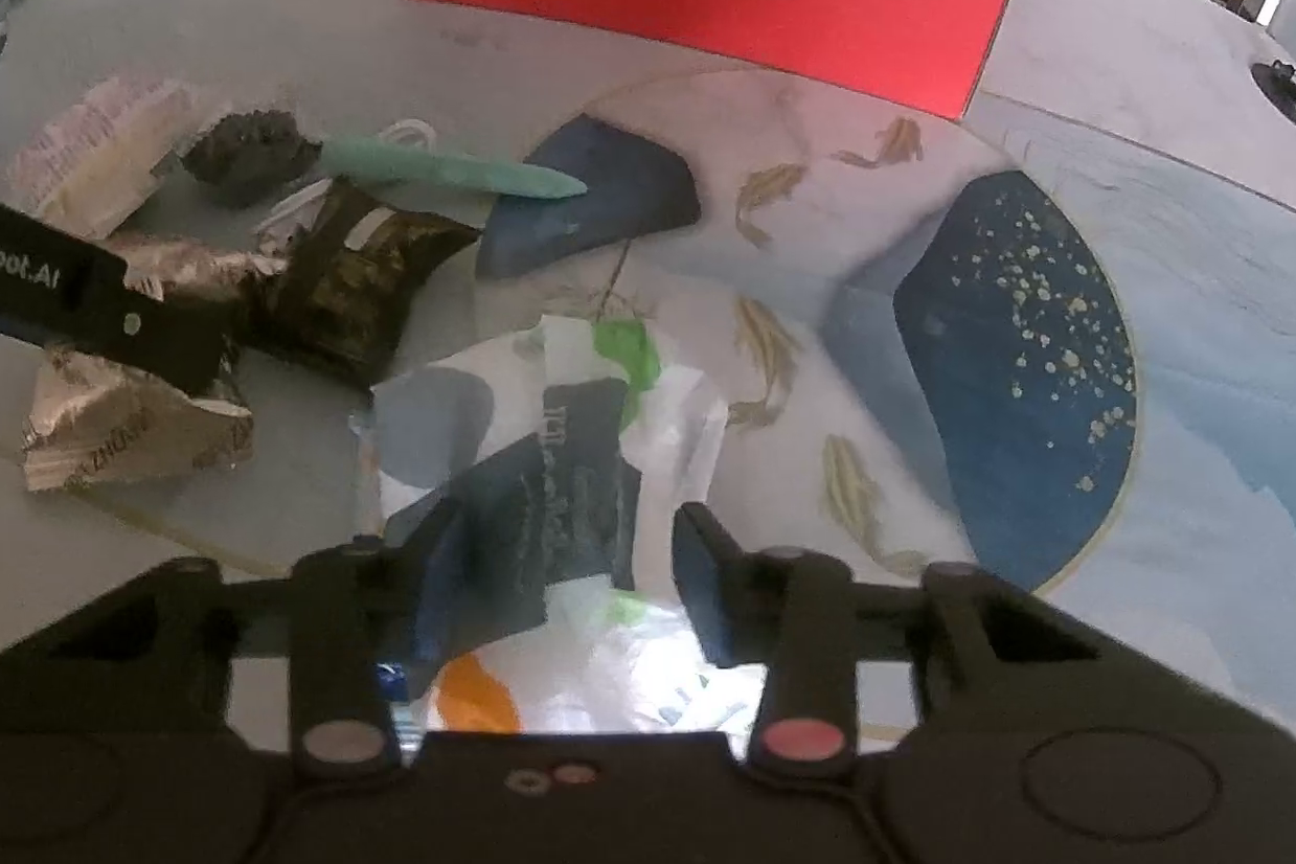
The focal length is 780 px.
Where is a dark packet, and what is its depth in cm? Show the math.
Pixel: (335, 312)
Endpoints: (300, 362), (404, 210)
Size in the image = sqrt((404 - 300)^2 + (362 - 210)^2) = 184 px
Actual size ≈ 5.5 cm
Depth = focal length * actual size / size in the image = 780 * 5.5 / 184 = 23.3 cm
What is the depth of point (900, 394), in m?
0.229
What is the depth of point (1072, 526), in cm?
20.1
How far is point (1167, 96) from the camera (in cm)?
34.2
